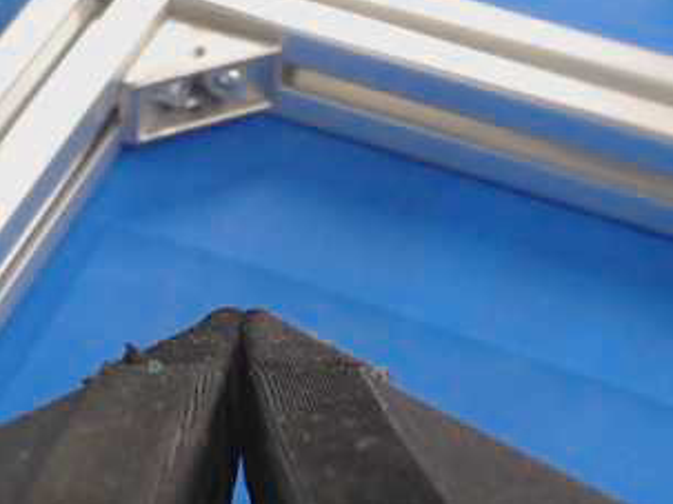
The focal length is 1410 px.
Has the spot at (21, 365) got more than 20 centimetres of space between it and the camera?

Yes.

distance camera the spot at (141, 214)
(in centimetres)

31.4 centimetres.

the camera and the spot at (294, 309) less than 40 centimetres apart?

Yes.

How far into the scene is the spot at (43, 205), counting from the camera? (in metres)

0.295 metres.

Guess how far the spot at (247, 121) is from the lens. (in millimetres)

339 millimetres.

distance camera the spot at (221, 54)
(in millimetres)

320 millimetres.

